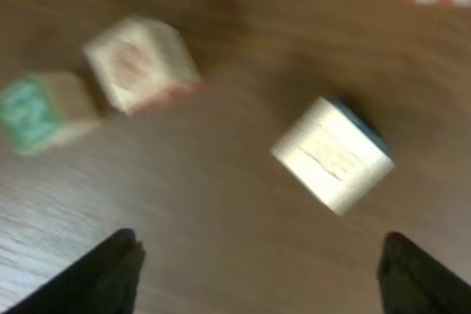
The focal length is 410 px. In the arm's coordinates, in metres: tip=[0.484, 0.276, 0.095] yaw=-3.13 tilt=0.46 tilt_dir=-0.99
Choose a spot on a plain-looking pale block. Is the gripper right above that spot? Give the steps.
Plain-looking pale block: at (330, 150)
Spot straight below the gripper: (303, 180)
Gap right in the picture ≈ 0.010 m
Gap up in the picture ≈ 0.013 m
Picture right, in the arm's axes = (cos(yaw), sin(yaw)) = (cos(-3.13), sin(-3.13)) = (-1.000, -0.012)
Picture up, in the arm's axes = (-sin(yaw), cos(yaw)) = (0.012, -1.000)
Move = gap right × picture right + gap up × picture up = 0.010 × (-1.000, -0.012) + 0.013 × (0.012, -1.000) = (-0.010, -0.013) m
Goal = tip + move = (0.484, 0.276) + (-0.010, -0.013) = (0.474, 0.263) m
Distance to move = √((-0.010)² + (-0.013)²) = 0.016 m
Lined up (within 0.02 m)? 0.016 < 0.02, so yes
